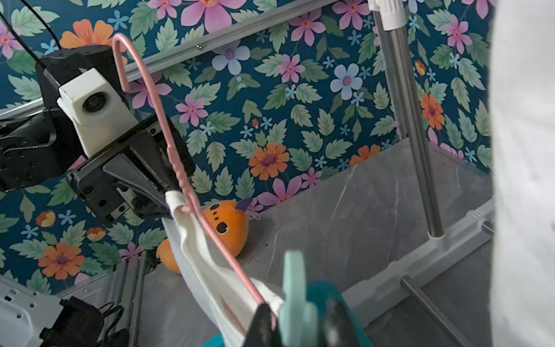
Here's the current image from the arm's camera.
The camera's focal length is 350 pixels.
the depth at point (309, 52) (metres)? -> 0.809 metres
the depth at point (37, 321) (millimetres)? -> 521 millimetres
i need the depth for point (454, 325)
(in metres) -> 0.462 metres
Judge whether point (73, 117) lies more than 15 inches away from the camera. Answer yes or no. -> no
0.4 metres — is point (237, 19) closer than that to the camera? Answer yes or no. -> no
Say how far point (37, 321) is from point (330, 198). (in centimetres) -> 55.3 centimetres
